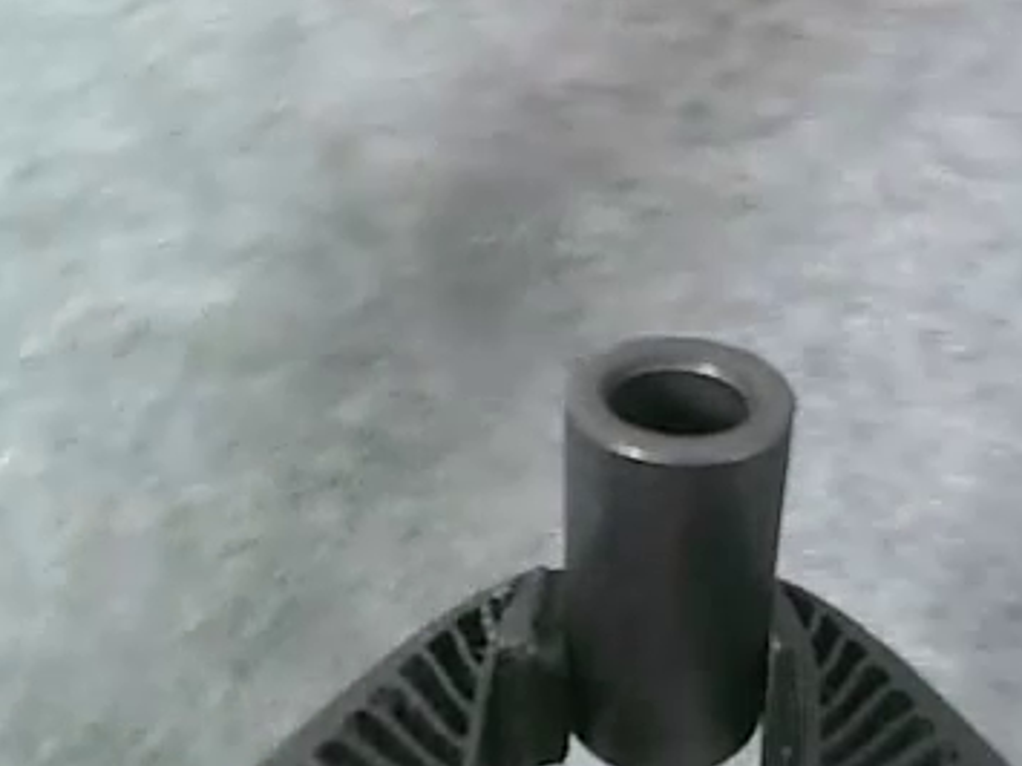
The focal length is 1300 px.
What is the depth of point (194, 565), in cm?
25.3
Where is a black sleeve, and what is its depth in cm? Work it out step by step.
Pixel: (675, 545)
Edges: (562, 554), (775, 559)
Span in pixels = √((775 - 562)² + (559 - 554)²) = 213 px
Actual span ≈ 1.9 cm
Depth = focal length · actual span / span in pixels = 1300 · 1.9 / 213 = 11.6 cm
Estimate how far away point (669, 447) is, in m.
0.108
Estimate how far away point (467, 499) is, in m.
0.248
